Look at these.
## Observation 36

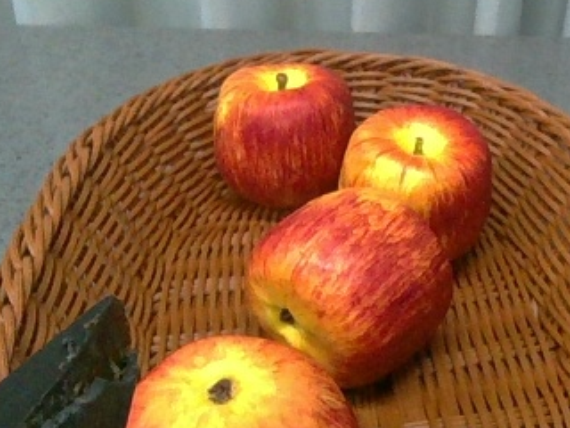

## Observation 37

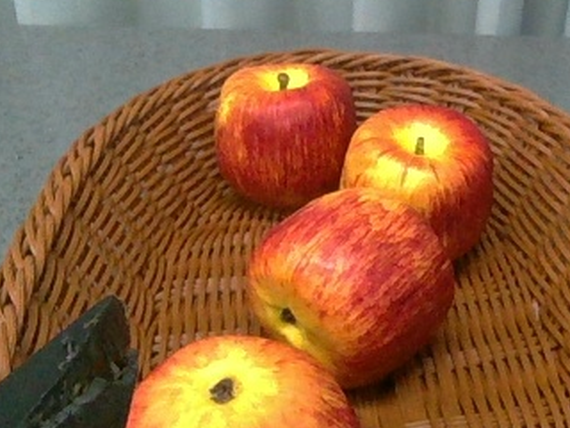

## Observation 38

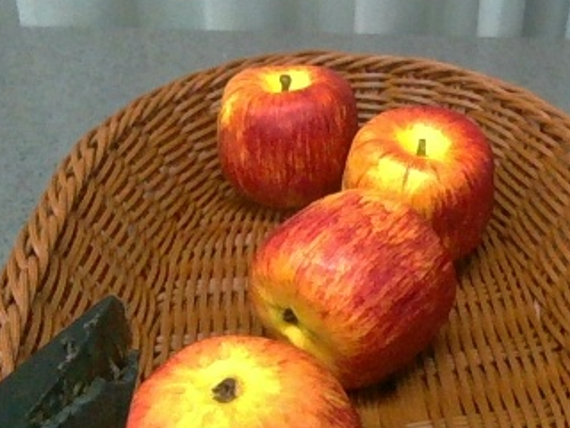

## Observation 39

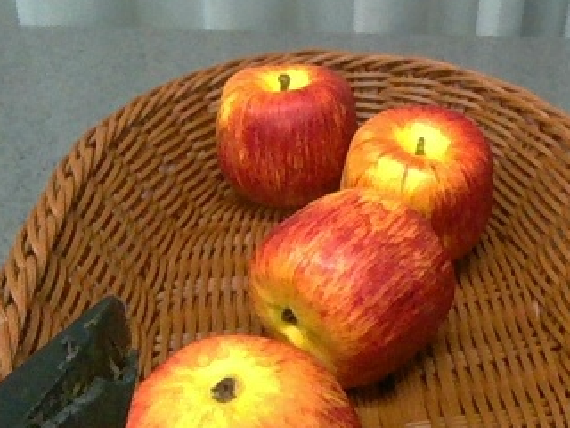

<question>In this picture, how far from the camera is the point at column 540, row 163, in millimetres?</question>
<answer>326mm</answer>
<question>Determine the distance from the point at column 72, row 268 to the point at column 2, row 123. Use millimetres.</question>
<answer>246mm</answer>
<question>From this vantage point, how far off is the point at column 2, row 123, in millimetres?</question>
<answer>484mm</answer>
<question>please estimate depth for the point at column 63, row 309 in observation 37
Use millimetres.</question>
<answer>260mm</answer>
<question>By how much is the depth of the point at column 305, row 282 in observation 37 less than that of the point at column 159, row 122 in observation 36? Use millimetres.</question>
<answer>125mm</answer>
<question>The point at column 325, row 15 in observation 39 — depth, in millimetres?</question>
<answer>647mm</answer>
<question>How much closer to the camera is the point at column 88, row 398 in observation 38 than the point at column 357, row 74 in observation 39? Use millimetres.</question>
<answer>301mm</answer>
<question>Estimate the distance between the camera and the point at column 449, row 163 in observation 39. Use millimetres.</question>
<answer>290mm</answer>
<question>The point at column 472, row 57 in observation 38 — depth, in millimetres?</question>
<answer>573mm</answer>
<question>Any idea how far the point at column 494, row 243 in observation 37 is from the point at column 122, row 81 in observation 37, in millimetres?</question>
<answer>320mm</answer>
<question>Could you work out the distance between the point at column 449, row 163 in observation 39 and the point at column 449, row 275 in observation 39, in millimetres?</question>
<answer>54mm</answer>
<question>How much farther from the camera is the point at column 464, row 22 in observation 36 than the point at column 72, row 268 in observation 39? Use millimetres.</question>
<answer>349mm</answer>
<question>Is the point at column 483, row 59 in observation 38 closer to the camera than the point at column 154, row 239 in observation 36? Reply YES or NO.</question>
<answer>NO</answer>
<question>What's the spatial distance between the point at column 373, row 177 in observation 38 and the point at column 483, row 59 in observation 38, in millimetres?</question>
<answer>325mm</answer>
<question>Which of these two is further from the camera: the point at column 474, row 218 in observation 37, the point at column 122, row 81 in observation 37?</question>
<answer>the point at column 122, row 81 in observation 37</answer>
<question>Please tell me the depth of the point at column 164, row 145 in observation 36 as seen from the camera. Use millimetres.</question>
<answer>360mm</answer>
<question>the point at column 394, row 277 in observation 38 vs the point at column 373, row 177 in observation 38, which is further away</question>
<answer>the point at column 373, row 177 in observation 38</answer>
